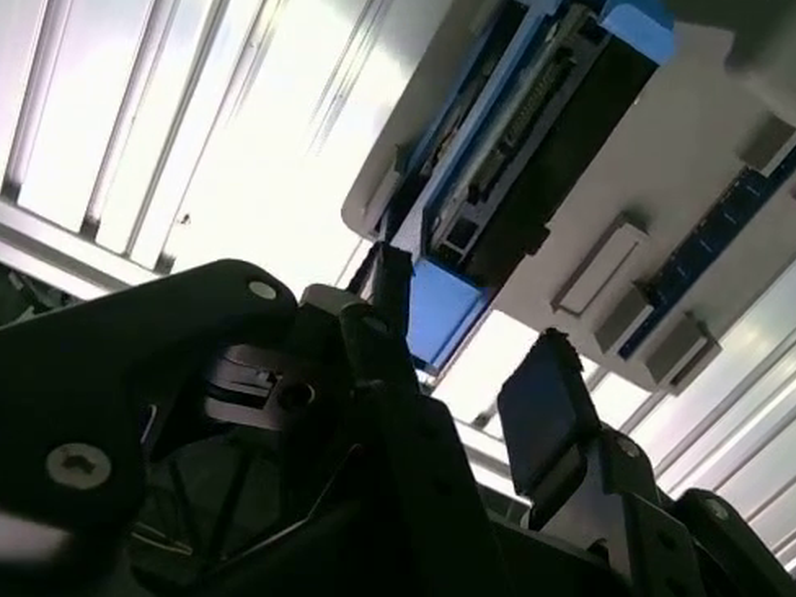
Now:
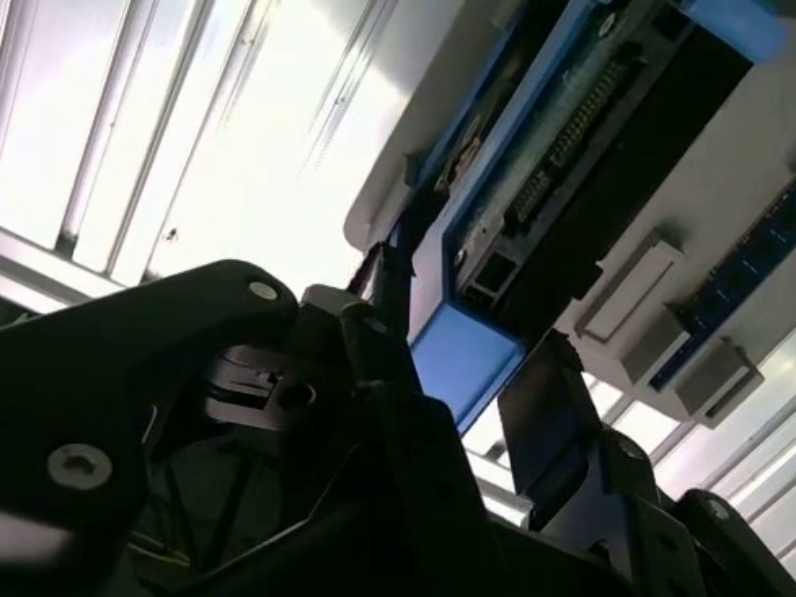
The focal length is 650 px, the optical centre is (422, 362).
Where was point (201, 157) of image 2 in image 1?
[213, 148]
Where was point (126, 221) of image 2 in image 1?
[145, 206]
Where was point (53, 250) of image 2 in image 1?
[78, 233]
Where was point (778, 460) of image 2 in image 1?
[742, 429]
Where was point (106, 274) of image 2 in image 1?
[126, 255]
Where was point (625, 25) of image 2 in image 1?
[561, 33]
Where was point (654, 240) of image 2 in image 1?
[621, 222]
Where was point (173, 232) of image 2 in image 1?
[187, 217]
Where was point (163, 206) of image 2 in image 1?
[178, 193]
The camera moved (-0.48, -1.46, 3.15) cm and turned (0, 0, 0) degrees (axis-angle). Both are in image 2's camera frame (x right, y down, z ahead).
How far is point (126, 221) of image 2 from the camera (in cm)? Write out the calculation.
In image 1: (145, 206)
Lens distortion: small
Without the rotation = (145, 206) rotated by (0, 0, 0) degrees = (145, 206)
Parallax in x = 145 - 126 = 19 px
Pixels from centre = 145 - 422 = -277 px
Depth = (focal length × move right - pixels from centre × move ahead) / parallax = (650 × (-0.48) - (-277) × 3.15) / 19 = (-312 - (-872.55)) / 19 = 560.55 / 19 = 29.5 cm
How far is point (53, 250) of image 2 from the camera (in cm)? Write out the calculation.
In image 1: (78, 233)
Lens distortion: small
Without the rotation = (78, 233) rotated by (0, 0, 0) degrees = (78, 233)
Parallax in x = 78 - 53 = 25 px
Pixels from centre = 78 - 422 = -344 px
Depth = (focal length × move right - pixels from centre × move ahead) / parallax = (650 × (-0.48) - (-344) × 3.15) / 25 = (-312 - (-1083.6)) / 25 = 771.6 / 25 = 30.9 cm
